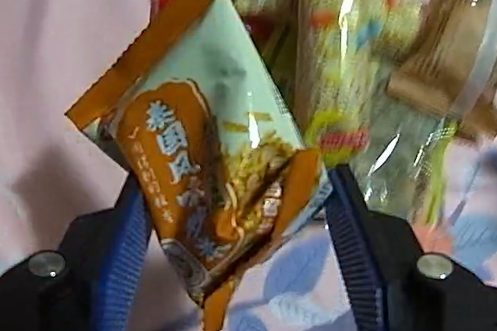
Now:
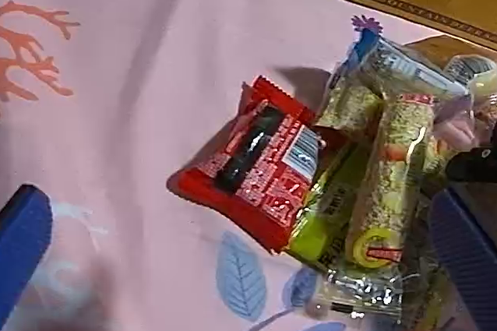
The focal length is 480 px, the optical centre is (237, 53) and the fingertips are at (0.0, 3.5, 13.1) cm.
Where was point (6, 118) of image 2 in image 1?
out of view
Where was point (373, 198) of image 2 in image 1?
[311, 77]
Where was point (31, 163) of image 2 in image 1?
out of view
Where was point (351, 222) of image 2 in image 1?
[296, 113]
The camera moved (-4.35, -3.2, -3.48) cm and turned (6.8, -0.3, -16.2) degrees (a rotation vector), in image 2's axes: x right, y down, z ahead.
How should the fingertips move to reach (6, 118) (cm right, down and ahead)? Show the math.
In image 1: out of view, so can't triangulate
Estimated depth ≈ 22.6 cm
Right of the camera ≈ -11.9 cm
Down from the camera ≈ 3.4 cm
From the fingertips = (right, down, depth) - fingertips = (-11.9, 3.4, 22.6) - (0.0, 3.5, 13.1) = (-11.9, -0.1, 9.5) cm
Between the fingers? no
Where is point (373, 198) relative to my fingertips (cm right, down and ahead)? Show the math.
In image 1: (311, 77)
Lens distortion: too large to triangulate
Estimated depth ≈ 22.3 cm
Right of the camera ≈ 6.7 cm
Down from the camera ≈ 7.2 cm
From the fingertips = (right, down, depth) - fingertips = (6.7, 7.2, 22.3) - (0.0, 3.5, 13.1) = (6.7, 3.7, 9.2) cm
Between the fingers? no
